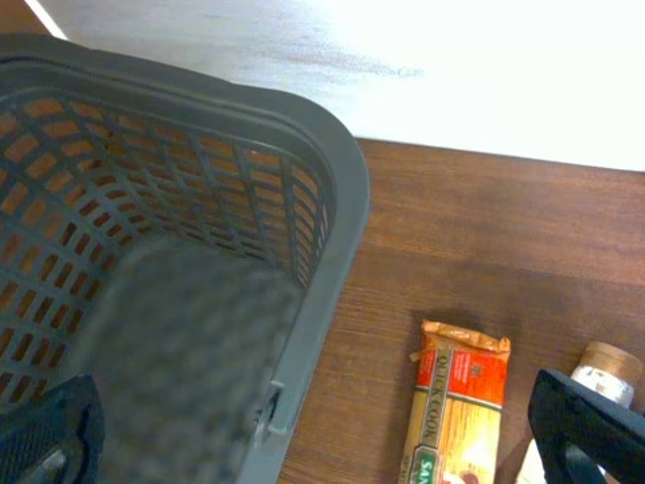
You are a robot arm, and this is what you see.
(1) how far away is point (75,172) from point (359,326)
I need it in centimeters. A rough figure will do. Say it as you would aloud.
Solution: Thirty-two centimetres.
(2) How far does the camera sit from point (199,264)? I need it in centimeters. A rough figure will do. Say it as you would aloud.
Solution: Forty-eight centimetres.
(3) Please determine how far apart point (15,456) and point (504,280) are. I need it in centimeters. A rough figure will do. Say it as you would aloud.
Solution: Fifty centimetres.
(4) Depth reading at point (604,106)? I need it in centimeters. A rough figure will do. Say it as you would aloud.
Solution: Forty-six centimetres.
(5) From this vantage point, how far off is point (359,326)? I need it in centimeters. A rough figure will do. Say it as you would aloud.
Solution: Forty-nine centimetres.
